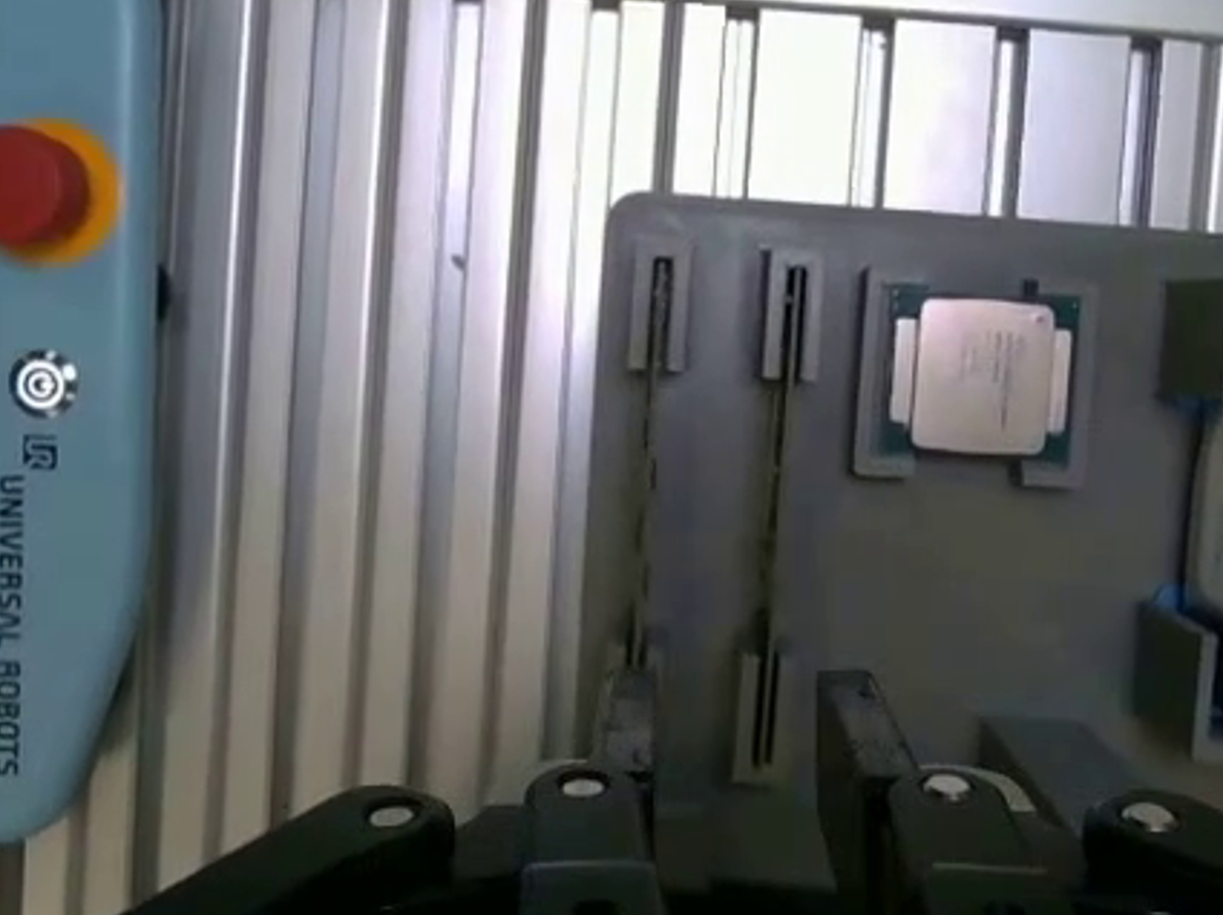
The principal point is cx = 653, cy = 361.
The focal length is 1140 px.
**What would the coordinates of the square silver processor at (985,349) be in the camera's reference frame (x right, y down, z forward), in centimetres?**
(9.1, -0.3, 31.1)

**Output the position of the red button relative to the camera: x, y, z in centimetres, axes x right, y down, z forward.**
(-15.3, -4.3, 26.9)

